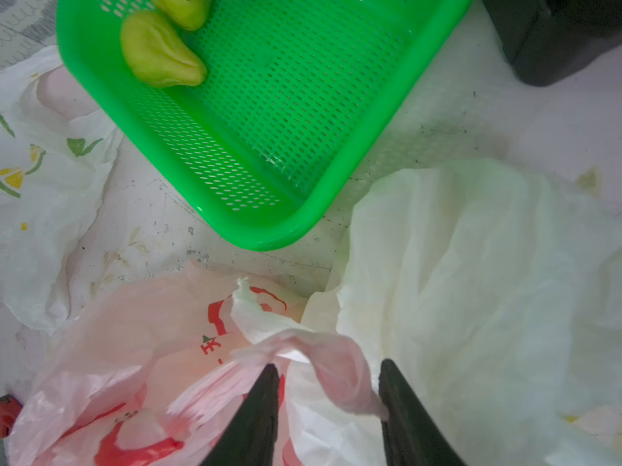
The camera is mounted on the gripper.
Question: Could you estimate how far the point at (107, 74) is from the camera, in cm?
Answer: Around 29.4 cm

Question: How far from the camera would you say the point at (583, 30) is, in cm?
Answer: Around 13.1 cm

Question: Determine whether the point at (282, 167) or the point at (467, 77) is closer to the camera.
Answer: The point at (467, 77)

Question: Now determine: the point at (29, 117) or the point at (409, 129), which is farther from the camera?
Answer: The point at (29, 117)

